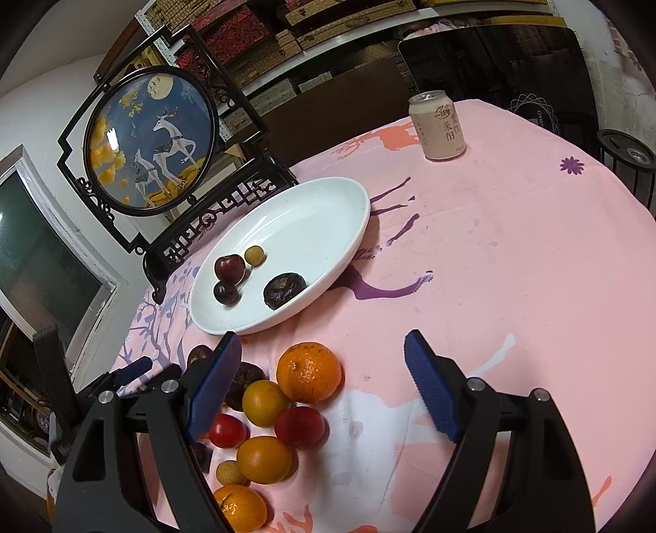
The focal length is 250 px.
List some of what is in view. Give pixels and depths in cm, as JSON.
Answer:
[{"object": "large orange", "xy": [308, 372], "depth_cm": 15.2}, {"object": "pink cloth", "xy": [513, 267], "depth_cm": 15.1}, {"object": "framed round deer panel", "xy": [150, 142], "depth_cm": 35.2}, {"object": "white plate", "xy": [336, 197], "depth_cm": 32.2}]

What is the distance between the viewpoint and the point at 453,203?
230 mm

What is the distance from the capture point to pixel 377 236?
0.830ft

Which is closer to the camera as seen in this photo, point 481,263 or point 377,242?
point 481,263

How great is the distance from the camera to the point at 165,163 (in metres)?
0.386

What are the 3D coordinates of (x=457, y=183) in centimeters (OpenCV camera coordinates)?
(15.1, -9.5, 24.6)

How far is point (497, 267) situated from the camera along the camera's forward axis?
0.159 m

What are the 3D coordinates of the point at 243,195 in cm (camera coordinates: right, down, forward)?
(-16.3, -14.5, 47.6)

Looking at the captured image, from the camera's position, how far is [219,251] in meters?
0.368

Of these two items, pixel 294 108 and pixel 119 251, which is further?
pixel 119 251

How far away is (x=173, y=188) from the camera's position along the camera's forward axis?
417 millimetres

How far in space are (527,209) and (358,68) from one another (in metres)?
0.976

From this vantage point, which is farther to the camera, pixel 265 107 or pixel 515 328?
pixel 265 107

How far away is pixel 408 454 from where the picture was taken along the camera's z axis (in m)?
0.110

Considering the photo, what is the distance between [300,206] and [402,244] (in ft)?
0.620

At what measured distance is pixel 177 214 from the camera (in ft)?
4.345

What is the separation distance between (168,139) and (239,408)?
1.527 feet

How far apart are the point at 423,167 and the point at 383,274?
18.4 centimetres
